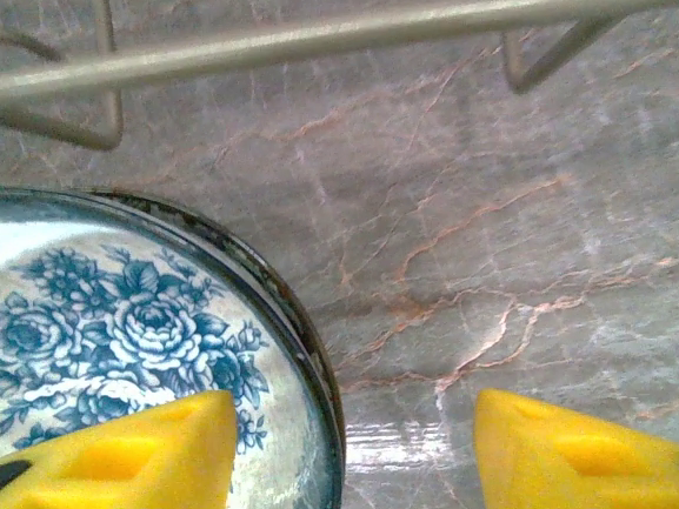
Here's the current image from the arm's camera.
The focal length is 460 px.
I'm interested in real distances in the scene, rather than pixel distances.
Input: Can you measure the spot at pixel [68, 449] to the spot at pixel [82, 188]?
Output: 12.0 cm
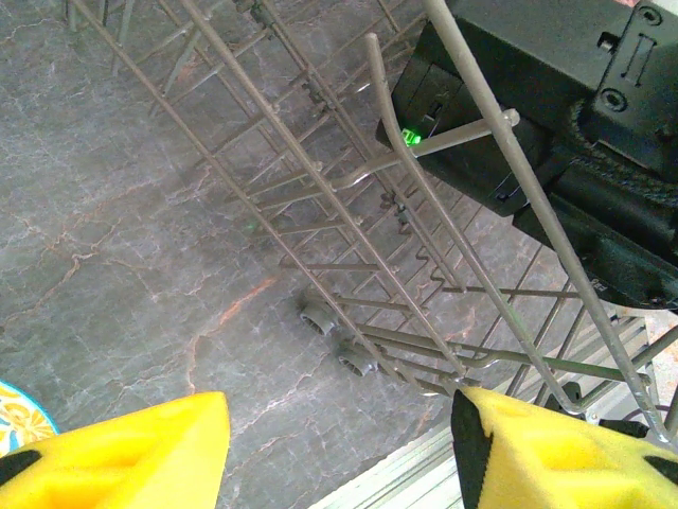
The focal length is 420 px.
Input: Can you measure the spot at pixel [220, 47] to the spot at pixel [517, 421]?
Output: 14.9 cm
